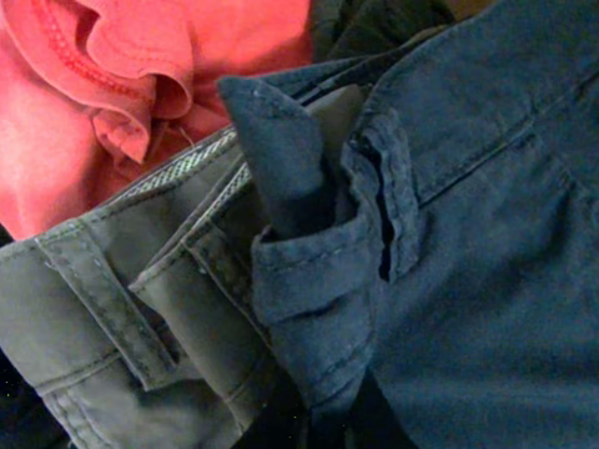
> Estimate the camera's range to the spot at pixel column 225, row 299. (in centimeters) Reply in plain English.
Its depth is about 10.7 centimeters.
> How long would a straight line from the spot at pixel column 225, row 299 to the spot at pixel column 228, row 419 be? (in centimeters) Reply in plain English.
About 3.7 centimeters.
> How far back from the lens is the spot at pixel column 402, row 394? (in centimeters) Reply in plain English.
Somewhere near 12.0 centimeters.
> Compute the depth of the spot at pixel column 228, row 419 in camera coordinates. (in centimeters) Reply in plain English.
Approximately 11.6 centimeters.
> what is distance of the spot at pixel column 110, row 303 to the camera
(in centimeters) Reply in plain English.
11.0 centimeters.
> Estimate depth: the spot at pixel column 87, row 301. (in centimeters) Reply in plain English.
10.8 centimeters or so.
